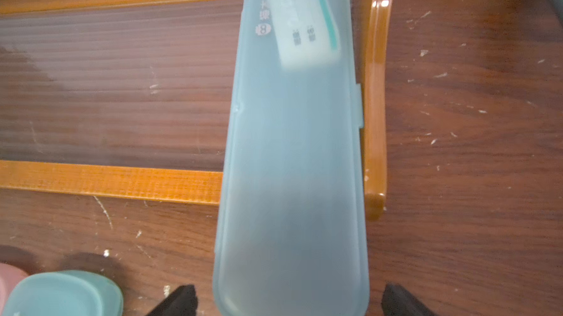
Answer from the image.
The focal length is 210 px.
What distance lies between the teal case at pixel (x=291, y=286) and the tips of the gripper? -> 0.3 in
